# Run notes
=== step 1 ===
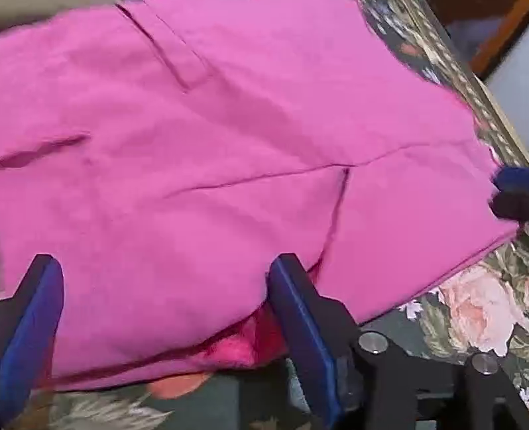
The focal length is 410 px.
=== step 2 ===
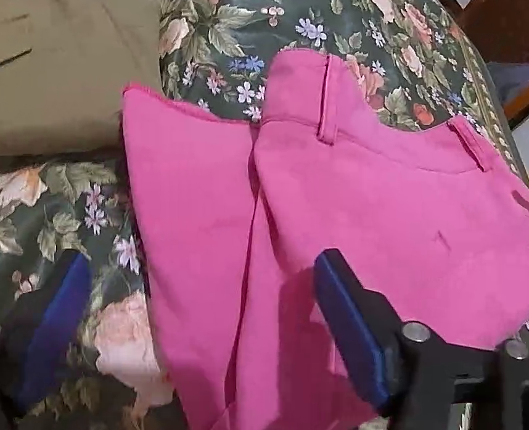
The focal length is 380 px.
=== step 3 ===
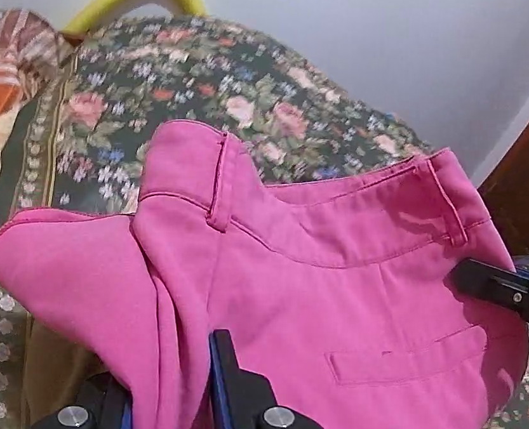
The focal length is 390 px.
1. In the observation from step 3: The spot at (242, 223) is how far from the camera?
0.141 m
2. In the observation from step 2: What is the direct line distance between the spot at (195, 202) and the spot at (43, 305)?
0.079 m
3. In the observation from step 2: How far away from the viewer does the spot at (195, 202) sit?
0.146 m
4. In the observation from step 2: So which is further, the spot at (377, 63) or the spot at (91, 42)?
The spot at (377, 63)
